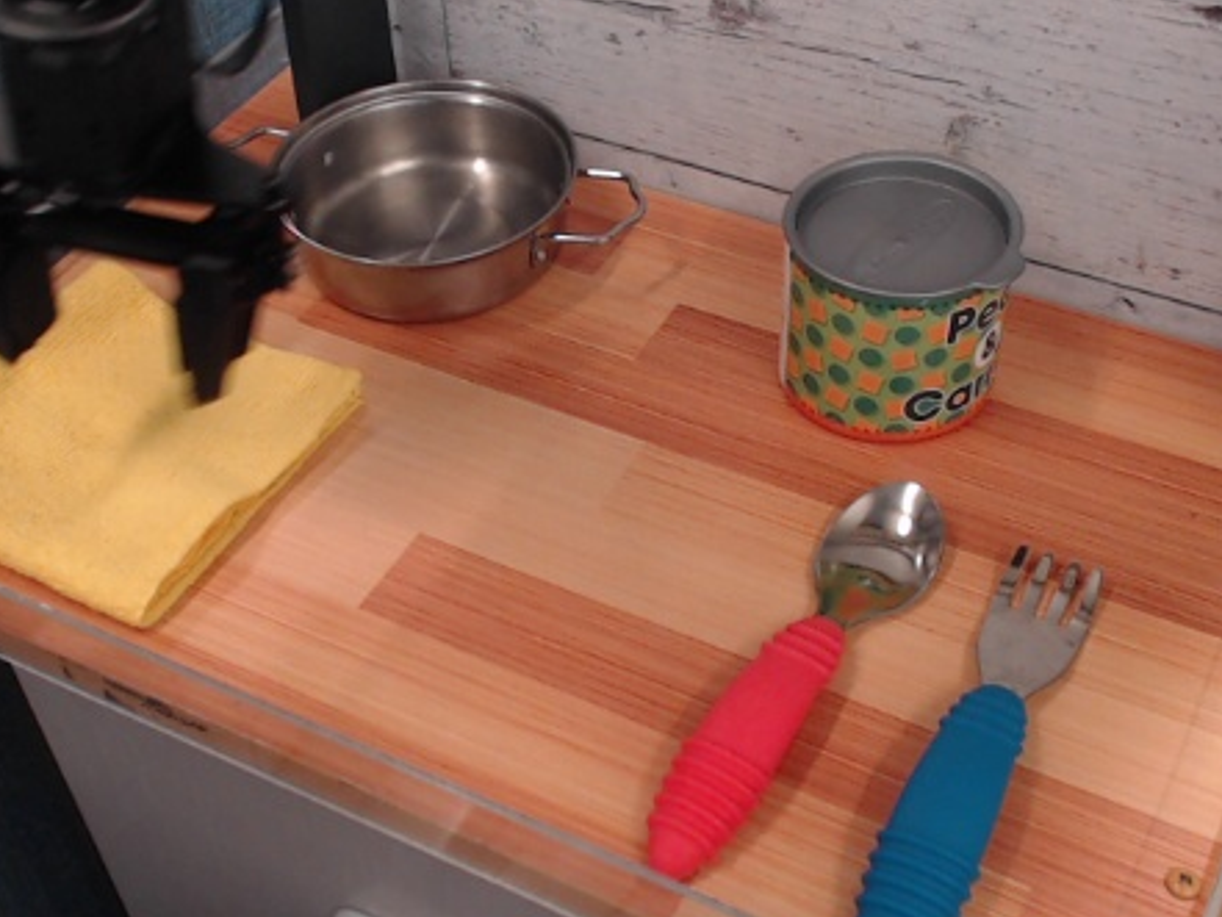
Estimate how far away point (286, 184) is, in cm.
40.7
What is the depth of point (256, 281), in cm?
42.1
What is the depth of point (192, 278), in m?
0.411
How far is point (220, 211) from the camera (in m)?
0.414
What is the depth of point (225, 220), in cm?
41.2
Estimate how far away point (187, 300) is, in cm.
41.7
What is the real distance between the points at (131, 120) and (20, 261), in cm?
7.0
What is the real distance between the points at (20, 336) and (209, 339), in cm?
6.1
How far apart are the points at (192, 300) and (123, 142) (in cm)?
4.4
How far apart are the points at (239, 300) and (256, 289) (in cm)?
2.5
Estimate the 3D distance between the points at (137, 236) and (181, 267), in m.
0.018
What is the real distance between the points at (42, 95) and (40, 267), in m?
0.080
